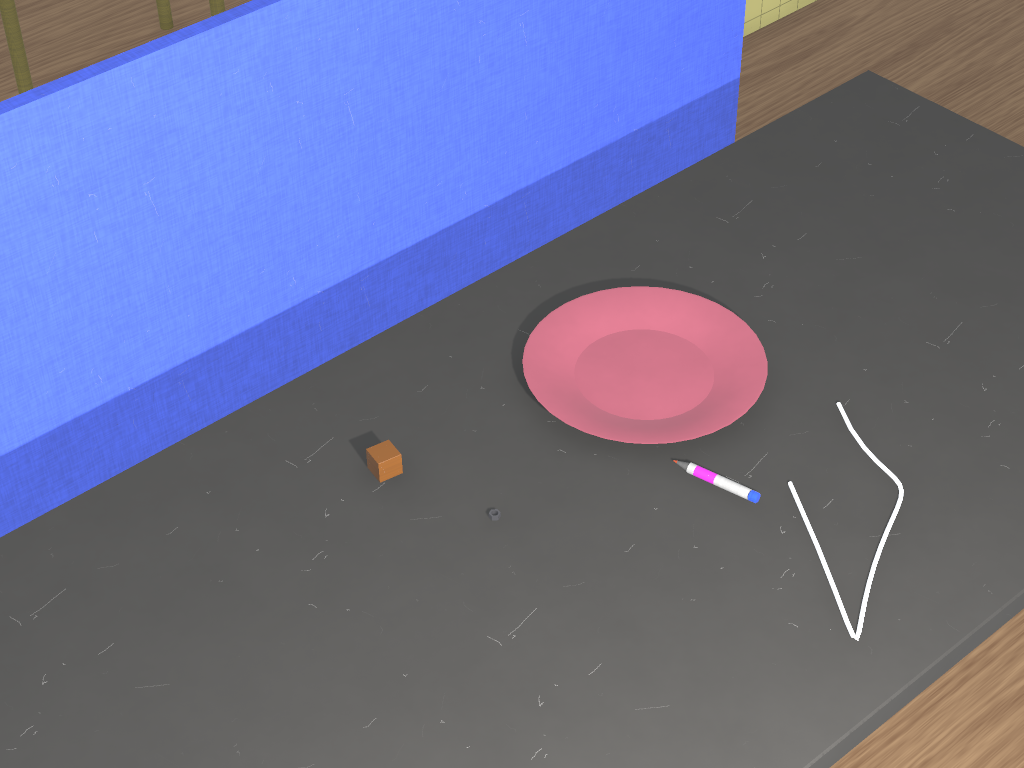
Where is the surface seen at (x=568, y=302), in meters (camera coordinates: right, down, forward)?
(0.058, -0.084, 1.831)

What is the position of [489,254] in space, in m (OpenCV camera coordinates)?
(-0.028, -0.163, 2.240)

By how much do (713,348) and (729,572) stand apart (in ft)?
0.989

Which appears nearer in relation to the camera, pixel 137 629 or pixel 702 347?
pixel 137 629

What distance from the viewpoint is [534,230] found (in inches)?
89.64

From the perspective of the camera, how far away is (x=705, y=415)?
67.30 inches

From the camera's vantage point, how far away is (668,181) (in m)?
2.029

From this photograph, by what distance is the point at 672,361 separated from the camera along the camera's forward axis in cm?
178.2

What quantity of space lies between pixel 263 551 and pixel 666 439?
39.0 cm

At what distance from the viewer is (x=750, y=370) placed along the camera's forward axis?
1.752 meters

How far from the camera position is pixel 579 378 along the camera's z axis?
1764 mm

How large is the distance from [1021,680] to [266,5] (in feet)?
4.410

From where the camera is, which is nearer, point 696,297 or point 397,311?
point 696,297

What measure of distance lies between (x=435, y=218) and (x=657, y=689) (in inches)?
32.81

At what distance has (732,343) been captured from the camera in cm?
178.8

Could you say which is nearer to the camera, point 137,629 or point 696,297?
point 137,629

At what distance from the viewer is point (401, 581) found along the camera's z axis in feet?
5.136
